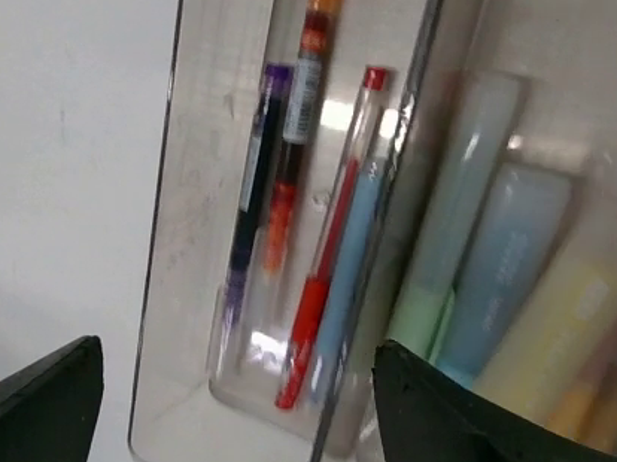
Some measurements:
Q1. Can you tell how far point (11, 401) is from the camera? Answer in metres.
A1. 0.093 meters

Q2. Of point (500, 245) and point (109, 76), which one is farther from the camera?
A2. point (109, 76)

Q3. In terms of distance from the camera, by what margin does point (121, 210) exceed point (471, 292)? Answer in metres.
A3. 0.075 meters

